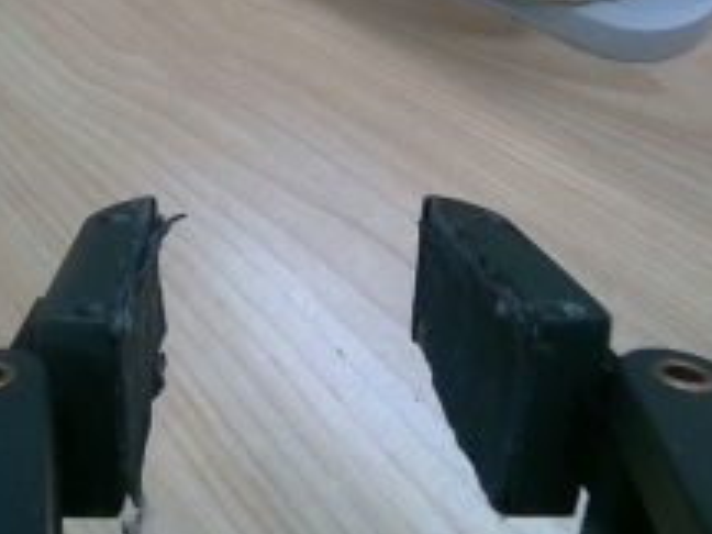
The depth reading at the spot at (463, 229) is ninety-seven millimetres.
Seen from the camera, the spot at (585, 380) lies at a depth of seventy-nine millimetres.
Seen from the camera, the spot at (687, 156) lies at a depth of two hundred nineteen millimetres.
